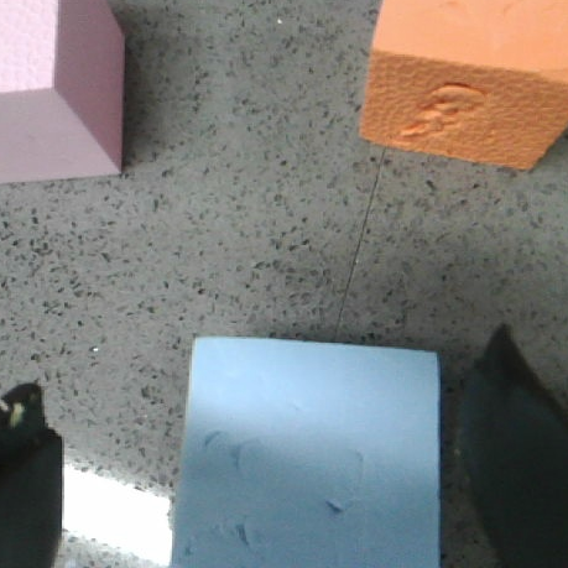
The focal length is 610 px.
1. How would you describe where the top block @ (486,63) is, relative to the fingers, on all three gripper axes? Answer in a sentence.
Getting the fingertips onto the top block @ (486,63) requires moving 62 mm to the right, 62 mm up and 73 mm forward.
